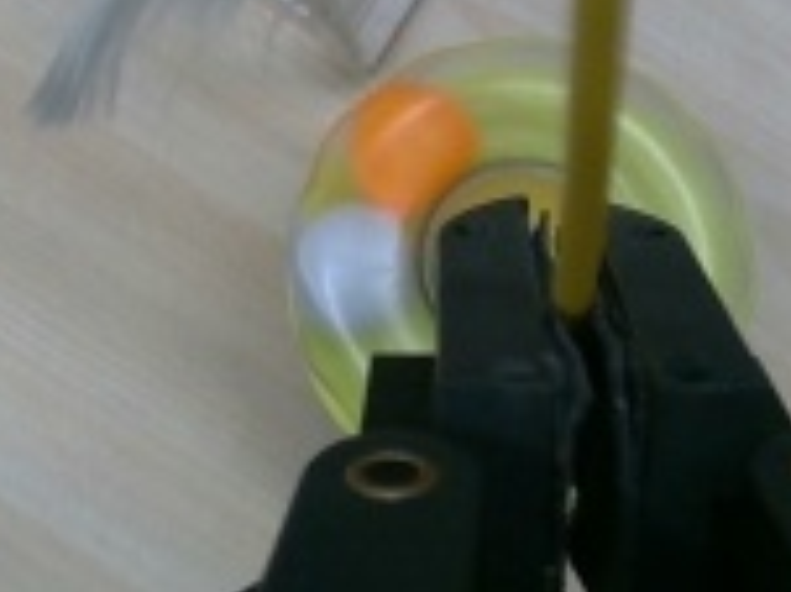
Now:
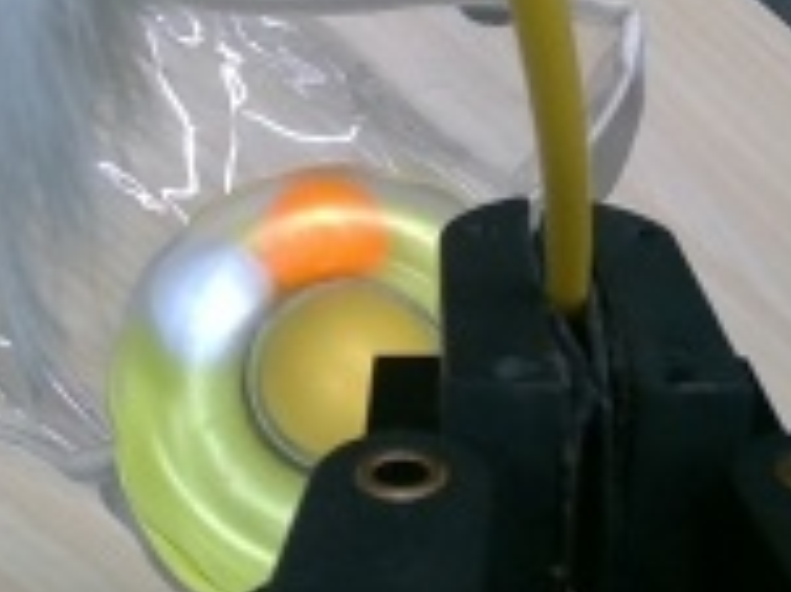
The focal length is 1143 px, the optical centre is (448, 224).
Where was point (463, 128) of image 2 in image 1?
out of view
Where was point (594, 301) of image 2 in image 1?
on the gripper
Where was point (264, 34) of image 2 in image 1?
out of view
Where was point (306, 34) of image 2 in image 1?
out of view
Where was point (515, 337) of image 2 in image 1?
on the gripper
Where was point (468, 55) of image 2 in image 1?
out of view
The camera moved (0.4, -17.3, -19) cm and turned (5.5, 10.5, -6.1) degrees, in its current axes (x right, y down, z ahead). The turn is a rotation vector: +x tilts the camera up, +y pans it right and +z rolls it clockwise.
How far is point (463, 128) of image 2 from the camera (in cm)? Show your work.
Match in image 1: out of view, so can't triangulate
Estimated depth ~ 50.7 cm
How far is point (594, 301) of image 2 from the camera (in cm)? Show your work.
Match in image 1: it moves with the camera, so can't triangulate
Estimated depth ~ 9.6 cm
